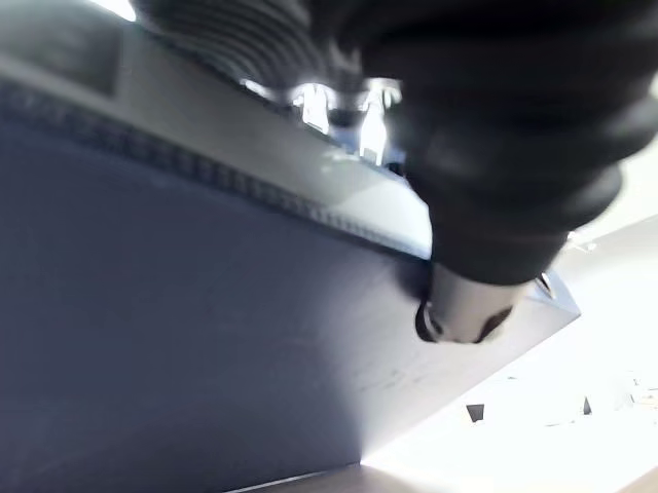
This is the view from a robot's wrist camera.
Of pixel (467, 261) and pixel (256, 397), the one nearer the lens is pixel (467, 261).
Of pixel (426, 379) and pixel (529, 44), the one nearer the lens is pixel (529, 44).
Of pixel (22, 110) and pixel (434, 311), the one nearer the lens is pixel (22, 110).
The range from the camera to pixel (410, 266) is 0.071 meters.
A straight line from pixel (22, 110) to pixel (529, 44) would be 0.054 meters long.
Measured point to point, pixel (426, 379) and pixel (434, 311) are 0.052 meters apart.
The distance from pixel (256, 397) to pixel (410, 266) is 0.060 meters.
